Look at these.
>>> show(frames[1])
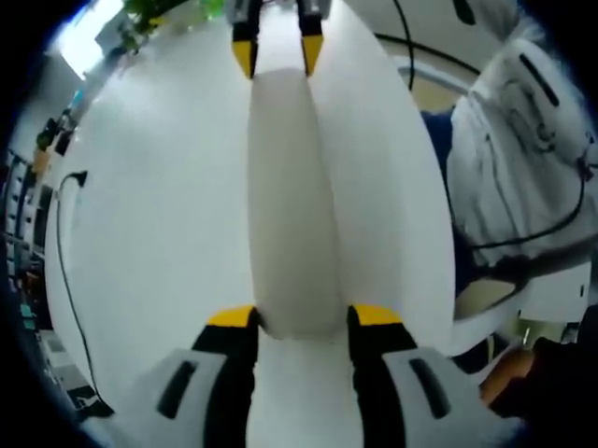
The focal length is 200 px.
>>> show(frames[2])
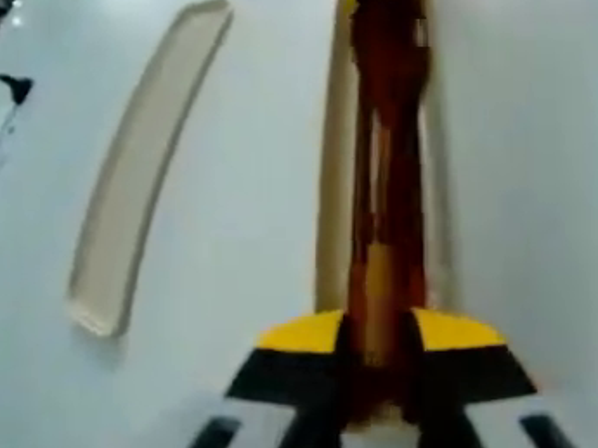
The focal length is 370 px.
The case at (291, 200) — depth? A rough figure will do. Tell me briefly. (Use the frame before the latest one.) About 12 cm.
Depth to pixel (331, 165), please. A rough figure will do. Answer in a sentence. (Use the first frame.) Pixel (331, 165) sits about 16 cm away.
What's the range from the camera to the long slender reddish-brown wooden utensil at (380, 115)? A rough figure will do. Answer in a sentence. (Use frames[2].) That's 15 cm.
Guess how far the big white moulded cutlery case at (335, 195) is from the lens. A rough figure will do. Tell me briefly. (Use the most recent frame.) 16 cm, roughly.
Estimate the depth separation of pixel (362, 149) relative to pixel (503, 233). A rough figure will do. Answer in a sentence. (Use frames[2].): The gap is 3 cm.
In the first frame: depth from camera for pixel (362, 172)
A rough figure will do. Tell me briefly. Maybe 16 cm.
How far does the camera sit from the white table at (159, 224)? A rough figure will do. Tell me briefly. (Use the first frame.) About 16 cm from the camera.
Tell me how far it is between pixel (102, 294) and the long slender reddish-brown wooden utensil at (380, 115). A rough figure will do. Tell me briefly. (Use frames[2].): Roughly 18 cm in a straight line.
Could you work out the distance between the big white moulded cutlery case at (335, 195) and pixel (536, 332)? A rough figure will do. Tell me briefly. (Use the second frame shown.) ~10 cm
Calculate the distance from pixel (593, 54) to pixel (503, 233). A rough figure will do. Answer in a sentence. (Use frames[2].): That's roughly 12 cm.
